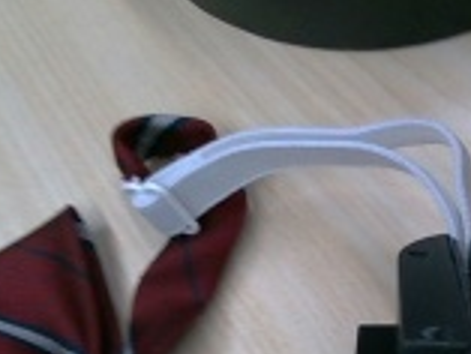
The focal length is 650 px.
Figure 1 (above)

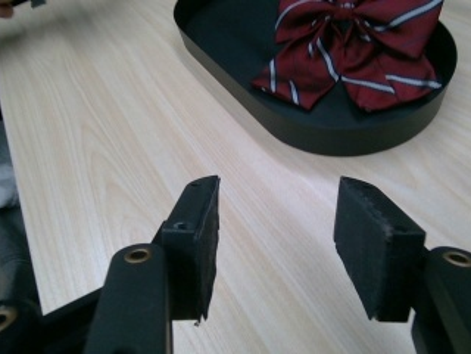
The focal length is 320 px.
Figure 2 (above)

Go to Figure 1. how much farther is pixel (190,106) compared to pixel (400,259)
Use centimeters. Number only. 7.8
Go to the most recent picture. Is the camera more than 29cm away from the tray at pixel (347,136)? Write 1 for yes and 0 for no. 0
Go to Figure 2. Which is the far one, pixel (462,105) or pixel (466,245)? pixel (462,105)
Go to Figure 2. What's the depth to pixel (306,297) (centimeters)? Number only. 17.5
